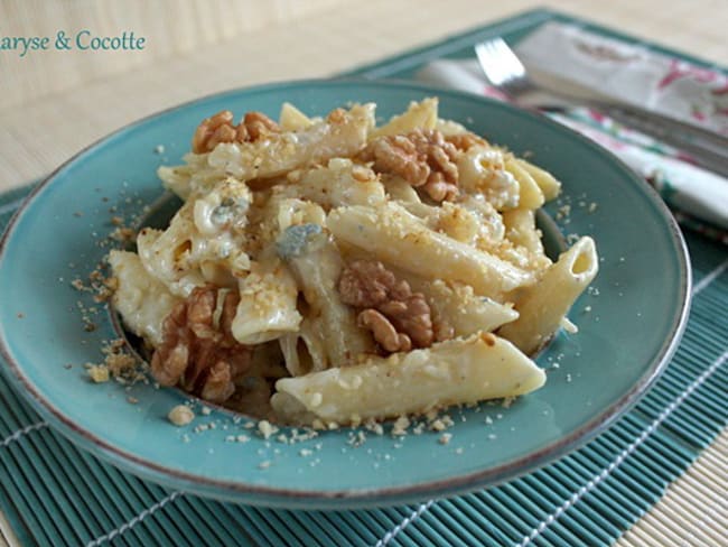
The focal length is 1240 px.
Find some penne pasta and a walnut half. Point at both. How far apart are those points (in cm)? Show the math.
Penne pasta: at (423, 248), depth ~ 25.2 cm
Walnut half: at (202, 345), depth ~ 25.0 cm
Gap across the image ~ 4.9 cm
Depth gap = 25.2 - 25.0 = 0.2 cm
Straight-line distance = sqrt(gap across the image**2 + depth gap**2) = sqrt(4.9**2 + 0.2**2) = 4.9 cm
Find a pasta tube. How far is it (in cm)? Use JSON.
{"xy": [410, 382], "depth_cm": 23.6}
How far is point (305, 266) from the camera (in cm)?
25.4
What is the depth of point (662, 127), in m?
0.364
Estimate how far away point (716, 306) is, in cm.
30.9
